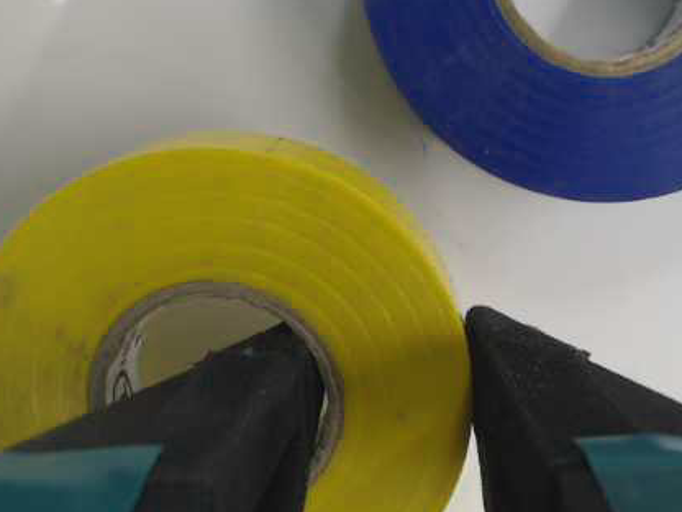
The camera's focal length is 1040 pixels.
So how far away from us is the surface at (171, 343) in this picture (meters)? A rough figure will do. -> 0.13m.
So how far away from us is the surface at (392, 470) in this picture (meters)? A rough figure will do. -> 0.13m.
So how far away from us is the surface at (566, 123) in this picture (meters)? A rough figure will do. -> 0.16m.
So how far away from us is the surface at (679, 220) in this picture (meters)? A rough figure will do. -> 0.18m.
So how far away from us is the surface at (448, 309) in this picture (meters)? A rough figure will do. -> 0.12m.
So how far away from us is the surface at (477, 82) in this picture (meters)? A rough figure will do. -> 0.16m.
